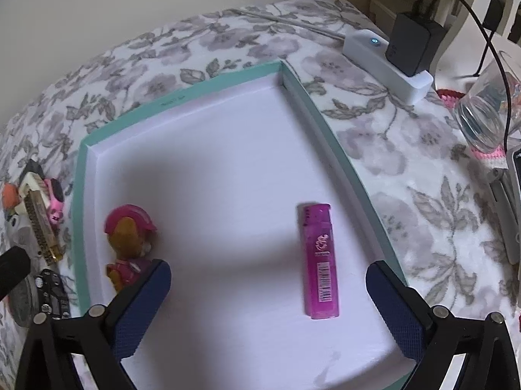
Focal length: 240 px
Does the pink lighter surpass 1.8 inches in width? no
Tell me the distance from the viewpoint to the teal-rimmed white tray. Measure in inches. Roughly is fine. 8
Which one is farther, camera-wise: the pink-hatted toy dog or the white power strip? white power strip
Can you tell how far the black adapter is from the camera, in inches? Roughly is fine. 6
